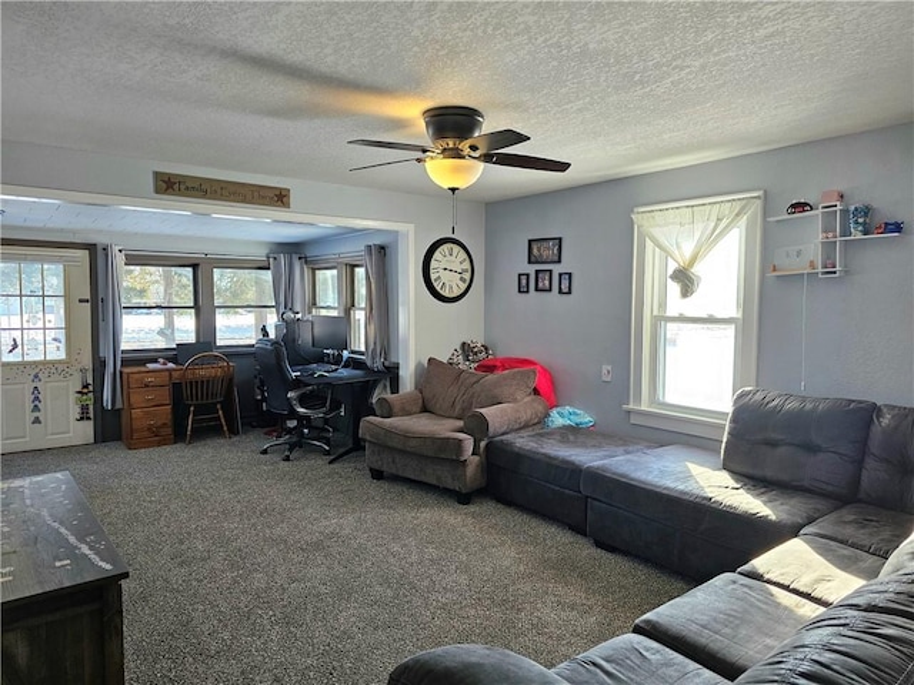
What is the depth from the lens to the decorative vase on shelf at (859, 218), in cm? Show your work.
Edges: (859, 204), (859, 236)
Real size across the view ≈ 17.3 cm
Size in pixels = 236 − 204 = 32 px
Focal length ≈ 590 px
Distance from the camera = focal length × real size / size in pixels = 590 × 17.3 / 32 = 319.0 cm
